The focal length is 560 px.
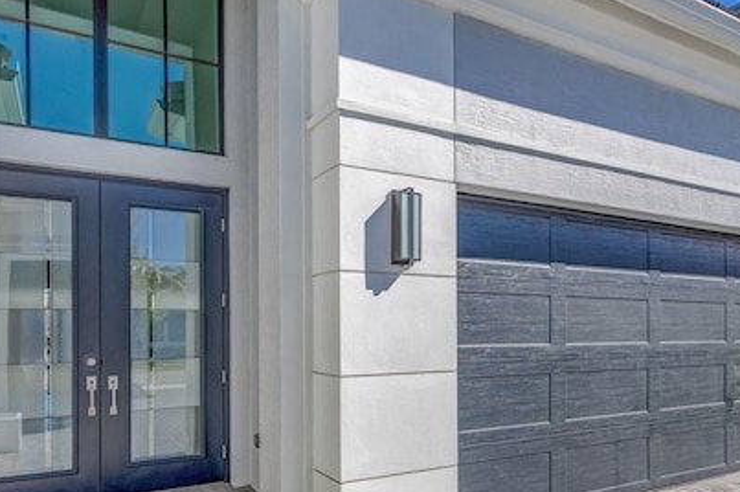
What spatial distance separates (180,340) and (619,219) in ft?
13.7

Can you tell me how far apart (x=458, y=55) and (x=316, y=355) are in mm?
2376

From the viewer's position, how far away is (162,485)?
4.73 meters

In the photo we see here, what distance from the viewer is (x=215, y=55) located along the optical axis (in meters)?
5.49

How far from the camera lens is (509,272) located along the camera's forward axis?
14.8ft

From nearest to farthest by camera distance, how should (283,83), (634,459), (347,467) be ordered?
(347,467), (283,83), (634,459)

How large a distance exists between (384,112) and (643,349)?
11.2 feet

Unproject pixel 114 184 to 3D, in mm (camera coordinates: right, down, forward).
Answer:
(-2163, -505, 4843)

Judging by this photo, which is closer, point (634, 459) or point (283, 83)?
point (283, 83)

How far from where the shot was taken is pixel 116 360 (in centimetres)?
469

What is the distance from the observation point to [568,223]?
4.89m

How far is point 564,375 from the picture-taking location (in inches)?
186

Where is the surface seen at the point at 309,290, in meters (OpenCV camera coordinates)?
(-0.42, 0.32, 3.90)

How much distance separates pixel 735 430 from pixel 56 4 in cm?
773

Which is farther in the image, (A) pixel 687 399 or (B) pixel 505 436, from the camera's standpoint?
(A) pixel 687 399

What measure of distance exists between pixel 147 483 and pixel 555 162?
435 cm

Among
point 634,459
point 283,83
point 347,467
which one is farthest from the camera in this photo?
point 634,459

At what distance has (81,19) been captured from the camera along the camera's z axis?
5.02 metres

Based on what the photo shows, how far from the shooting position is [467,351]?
4245mm

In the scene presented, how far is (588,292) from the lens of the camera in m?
4.95

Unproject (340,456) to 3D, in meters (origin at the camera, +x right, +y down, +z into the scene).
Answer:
(-0.18, 1.31, 3.38)

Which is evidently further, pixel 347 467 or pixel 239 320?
pixel 239 320

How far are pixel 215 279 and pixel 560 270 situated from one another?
307cm
